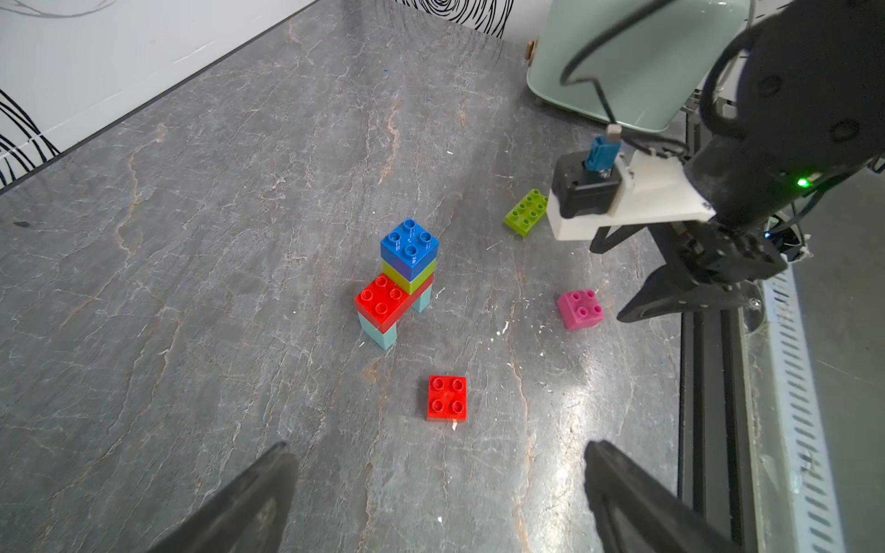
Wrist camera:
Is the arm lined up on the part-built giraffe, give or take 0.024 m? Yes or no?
No
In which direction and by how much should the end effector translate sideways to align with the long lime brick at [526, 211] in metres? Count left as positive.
-0.106
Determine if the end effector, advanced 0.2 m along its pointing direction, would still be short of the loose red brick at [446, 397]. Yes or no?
No
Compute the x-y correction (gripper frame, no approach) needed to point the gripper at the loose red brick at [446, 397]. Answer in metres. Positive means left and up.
[-0.005, -0.108]
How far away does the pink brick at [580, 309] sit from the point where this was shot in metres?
0.303
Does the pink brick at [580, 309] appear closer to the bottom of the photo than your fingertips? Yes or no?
No
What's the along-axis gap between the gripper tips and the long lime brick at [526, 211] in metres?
0.309
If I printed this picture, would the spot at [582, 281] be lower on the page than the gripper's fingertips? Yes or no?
No
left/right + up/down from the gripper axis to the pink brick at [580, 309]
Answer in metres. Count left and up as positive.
[-0.138, -0.075]
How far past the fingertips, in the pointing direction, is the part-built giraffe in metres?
0.156
